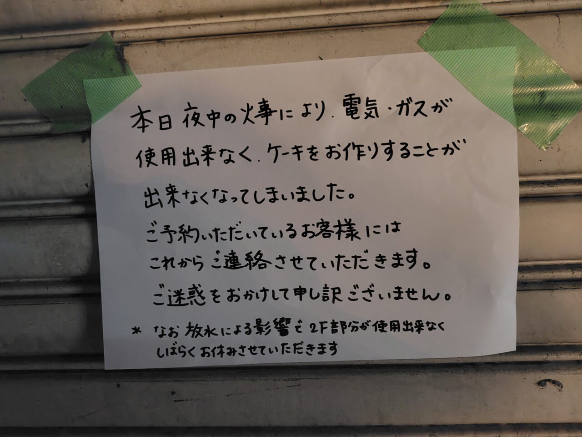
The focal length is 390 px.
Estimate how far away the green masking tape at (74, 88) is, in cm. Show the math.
Edge pixels: (38, 111), (122, 49)
Real span ≈ 7.4 cm
Span in pixels = √((122 - 38)² + (111 - 49)²) = 104 px
Depth = focal length · real span / span in pixels = 390 · 7.4 / 104 = 27.8 cm
